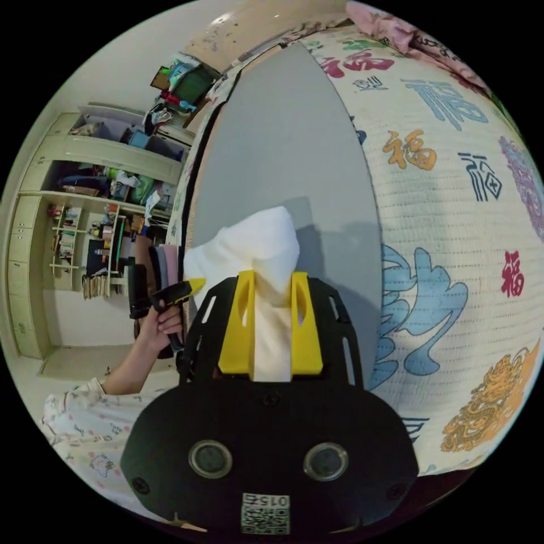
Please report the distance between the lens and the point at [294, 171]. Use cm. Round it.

21 cm, roughly.

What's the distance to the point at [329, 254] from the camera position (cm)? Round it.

The point at [329, 254] sits about 17 cm away.

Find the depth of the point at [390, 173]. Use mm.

128 mm, roughly.

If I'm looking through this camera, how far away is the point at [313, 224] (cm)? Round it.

Roughly 19 cm.

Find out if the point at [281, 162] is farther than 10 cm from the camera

yep

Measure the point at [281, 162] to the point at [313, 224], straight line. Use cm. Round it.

Roughly 13 cm.

